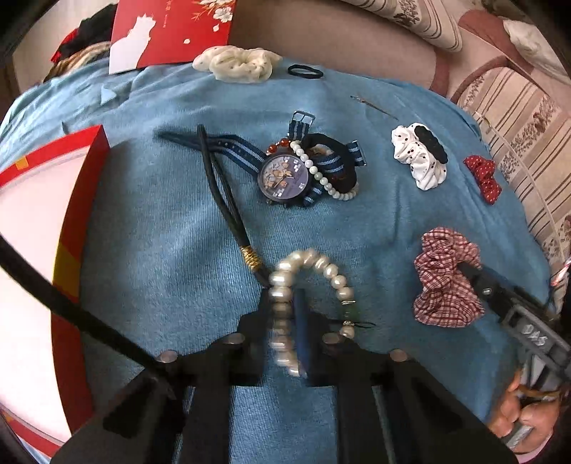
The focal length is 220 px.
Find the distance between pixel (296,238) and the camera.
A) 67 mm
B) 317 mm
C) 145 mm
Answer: C) 145 mm
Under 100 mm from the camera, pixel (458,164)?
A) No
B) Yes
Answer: A) No
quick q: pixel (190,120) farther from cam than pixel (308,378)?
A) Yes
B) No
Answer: A) Yes
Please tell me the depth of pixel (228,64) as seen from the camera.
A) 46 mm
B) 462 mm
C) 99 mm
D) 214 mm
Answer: D) 214 mm
